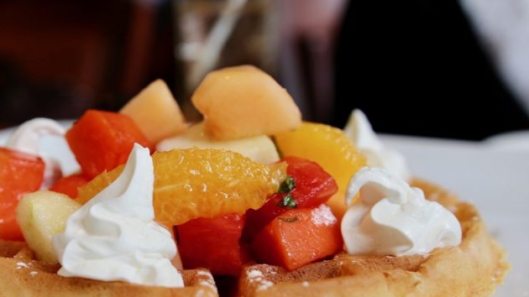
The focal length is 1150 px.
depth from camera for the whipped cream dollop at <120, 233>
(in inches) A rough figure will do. It's about 14 inches away.
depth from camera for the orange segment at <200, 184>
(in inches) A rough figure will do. It's about 15 inches away.
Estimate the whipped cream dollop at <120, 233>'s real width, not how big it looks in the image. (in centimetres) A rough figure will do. My estimate is 4 centimetres.
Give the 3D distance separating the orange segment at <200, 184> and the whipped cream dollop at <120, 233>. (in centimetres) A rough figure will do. Estimated: 3 centimetres.
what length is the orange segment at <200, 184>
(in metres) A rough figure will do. It comes to about 0.07 metres.
